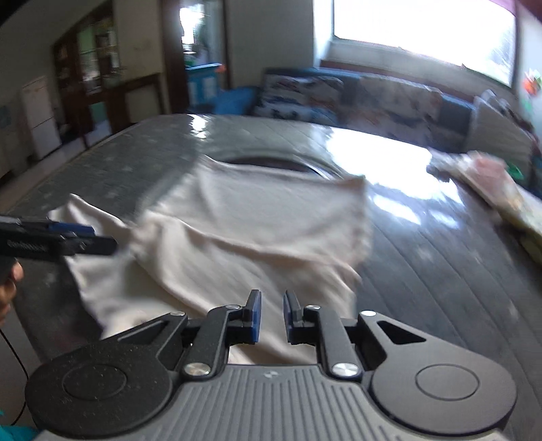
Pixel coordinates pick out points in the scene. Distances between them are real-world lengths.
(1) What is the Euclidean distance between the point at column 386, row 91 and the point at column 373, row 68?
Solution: 546 mm
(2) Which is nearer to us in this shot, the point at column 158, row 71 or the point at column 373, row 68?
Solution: the point at column 373, row 68
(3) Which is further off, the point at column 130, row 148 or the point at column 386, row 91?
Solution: the point at column 386, row 91
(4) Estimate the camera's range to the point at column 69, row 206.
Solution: 337 mm
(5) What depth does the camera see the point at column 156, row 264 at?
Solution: 236 mm
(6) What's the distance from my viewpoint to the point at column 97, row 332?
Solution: 187 mm
